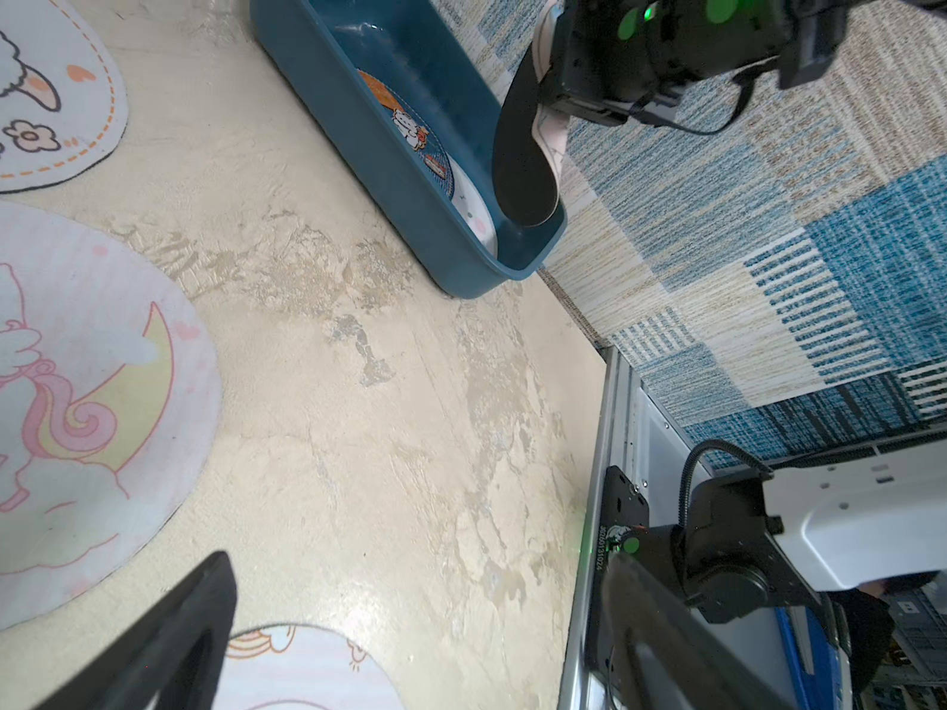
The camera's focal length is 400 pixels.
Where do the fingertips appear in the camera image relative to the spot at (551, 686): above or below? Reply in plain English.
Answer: The fingertips appear above the spot at (551, 686) in the camera image.
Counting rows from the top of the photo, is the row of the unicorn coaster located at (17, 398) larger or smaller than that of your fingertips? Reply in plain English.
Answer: The row number is smaller for the unicorn coaster located at (17, 398).
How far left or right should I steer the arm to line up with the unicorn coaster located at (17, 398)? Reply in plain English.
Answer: Just about 174 mm to the left.
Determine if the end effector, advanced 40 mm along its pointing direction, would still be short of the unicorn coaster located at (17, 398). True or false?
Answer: true
